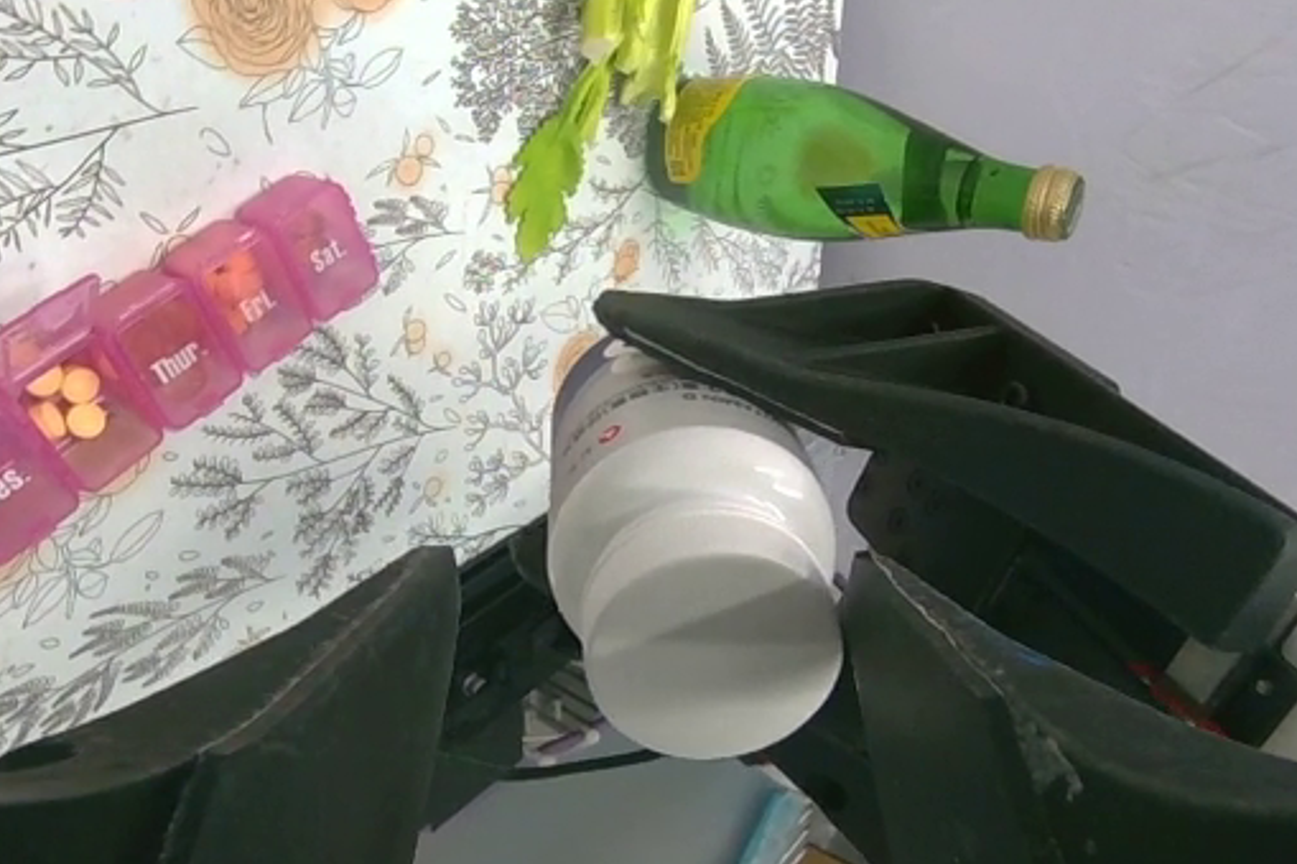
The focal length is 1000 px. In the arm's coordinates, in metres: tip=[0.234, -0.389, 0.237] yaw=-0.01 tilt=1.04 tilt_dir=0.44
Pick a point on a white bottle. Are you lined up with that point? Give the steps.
White bottle: at (689, 503)
Spot straight below the gripper: (651, 576)
Gap right in the picture ~ 0.010 m
Gap up in the picture ~ 0.007 m
Picture right, in the arm's axes = (cos(yaw), sin(yaw)) = (cos(-0.01), sin(-0.01)) = (1.000, -0.010)
Picture up, in the arm's axes = (-sin(yaw), cos(yaw)) = (0.010, 1.000)
Move = gap right * picture right + gap up * picture up = 0.010 * (1.000, -0.010) + 0.007 * (0.010, 1.000) = (0.010, 0.007) m
Goal = tip + move = (0.234, -0.389) + (0.010, 0.007) = (0.244, -0.382) m
Length of the move = sqrt(0.010**2 + 0.007**2) = 0.012 m
Lined up (within 0.02 m)? 0.012 < 0.02, so yes
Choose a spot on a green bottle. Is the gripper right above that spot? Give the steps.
Green bottle: at (768, 154)
Spot straight below the gripper: (651, 576)
Gap right in the picture ~ 0.281 m
Gap up in the picture ~ 0.000 m
Picture right, in the arm's axes = (cos(yaw), sin(yaw)) = (cos(-0.01), sin(-0.01)) = (1.000, -0.010)
Picture up, in the arm's axes = (-sin(yaw), cos(yaw)) = (0.010, 1.000)
Move = gap right * picture right + gap up * picture up = 0.281 * (1.000, -0.010) + 0.000 * (0.010, 1.000) = (0.281, -0.003) m
Goal = tip + move = (0.234, -0.389) + (0.281, -0.003) = (0.515, -0.392) m
Length of the move = sqrt(0.281**2 + (-0.003)**2) = 0.281 m
Lined up (within 0.02 m)? 0.281 >= 0.02, so no
